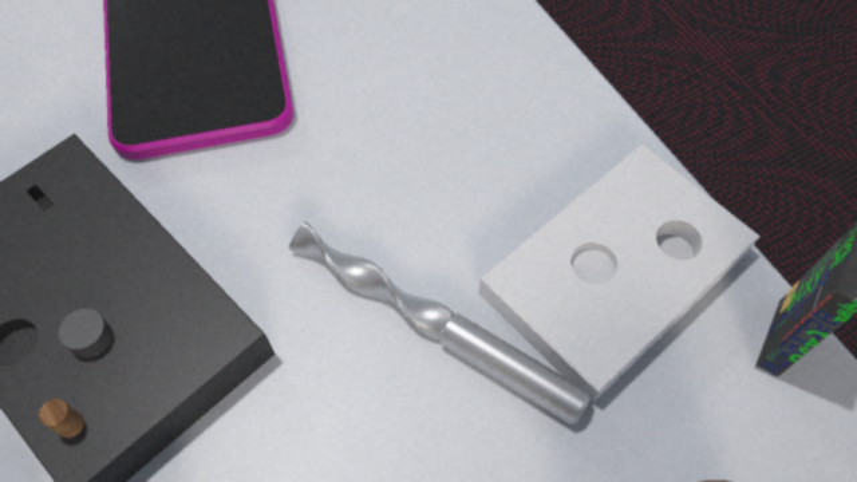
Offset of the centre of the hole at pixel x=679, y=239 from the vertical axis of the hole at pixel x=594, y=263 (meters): 0.03
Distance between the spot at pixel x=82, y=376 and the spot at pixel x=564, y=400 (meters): 0.15
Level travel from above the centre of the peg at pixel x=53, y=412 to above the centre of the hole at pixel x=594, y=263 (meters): 0.17
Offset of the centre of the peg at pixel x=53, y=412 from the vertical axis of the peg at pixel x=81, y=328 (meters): 0.03
